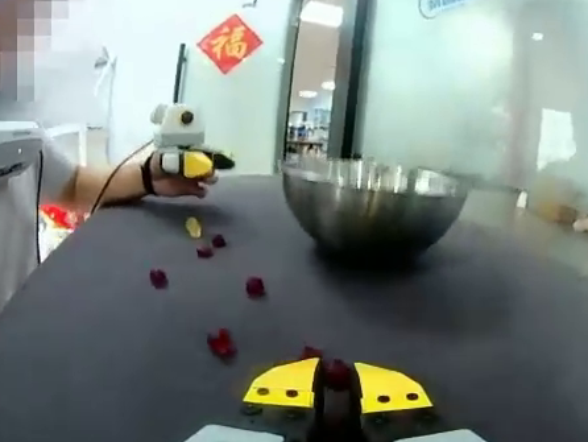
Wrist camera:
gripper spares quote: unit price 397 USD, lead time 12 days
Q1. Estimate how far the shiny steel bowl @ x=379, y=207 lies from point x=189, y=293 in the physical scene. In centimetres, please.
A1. 16.2

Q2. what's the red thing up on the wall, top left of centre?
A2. a red diamond-shaped paper sign with a gold character

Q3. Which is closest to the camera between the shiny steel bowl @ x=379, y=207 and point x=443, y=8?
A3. shiny steel bowl @ x=379, y=207

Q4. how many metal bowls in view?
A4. There is one metal bowl.

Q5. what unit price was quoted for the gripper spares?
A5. 397 USD

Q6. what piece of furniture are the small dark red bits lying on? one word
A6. table

